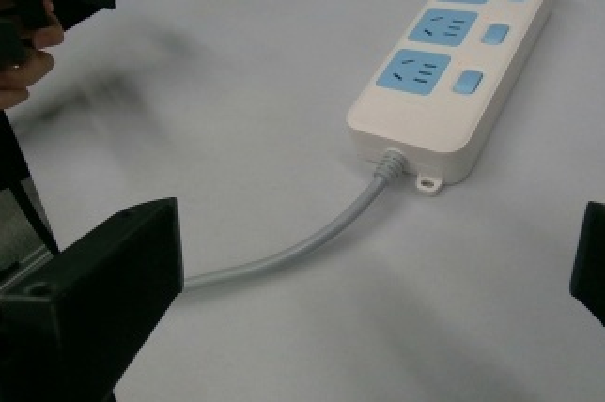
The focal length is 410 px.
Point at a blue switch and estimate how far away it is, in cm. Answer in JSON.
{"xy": [470, 77], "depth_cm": 22.2}
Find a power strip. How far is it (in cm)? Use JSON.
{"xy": [423, 111], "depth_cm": 21.7}
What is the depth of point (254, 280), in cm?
22.0
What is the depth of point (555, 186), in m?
0.202
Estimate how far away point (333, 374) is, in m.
0.181
